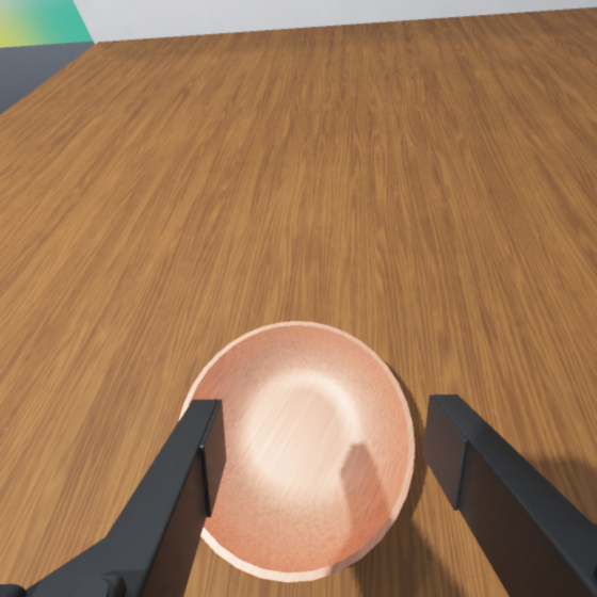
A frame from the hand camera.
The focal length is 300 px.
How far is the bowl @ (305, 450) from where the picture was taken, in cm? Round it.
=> 19cm
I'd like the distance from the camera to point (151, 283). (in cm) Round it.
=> 29cm
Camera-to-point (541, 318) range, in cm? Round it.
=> 23cm
